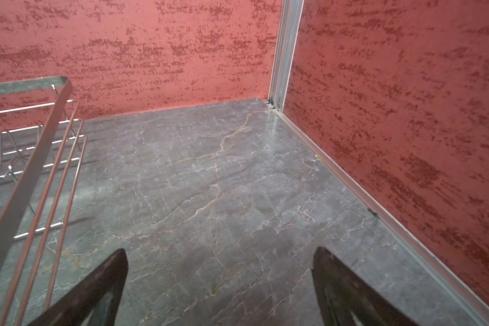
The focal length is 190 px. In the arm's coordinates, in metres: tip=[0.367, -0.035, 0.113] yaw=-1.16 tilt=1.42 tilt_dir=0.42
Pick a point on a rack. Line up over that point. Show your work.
Rack: pixel (8, 151)
Spot straight below the gripper: below the picture
Error right in the picture ≈ -0.371 m
Error up in the picture ≈ 0.231 m
Picture right, in the arm's axes = (cos(yaw), sin(yaw)) = (cos(-1.16), sin(-1.16)) = (0.399, -0.917)
Picture up, in the arm's axes = (-sin(yaw), cos(yaw)) = (0.917, 0.399)
Move = error right · picture right + error up · picture up = -0.371 · (0.399, -0.917) + 0.231 · (0.917, 0.399) = (0.064, 0.432) m
Goal = tip + move = (0.367, -0.035) + (0.064, 0.432) = (0.431, 0.397) m
Length of the move = √(0.064² + 0.432²) = 0.437 m
Already lined up (within 0.02 m)? 0.437 ≥ 0.02, so no
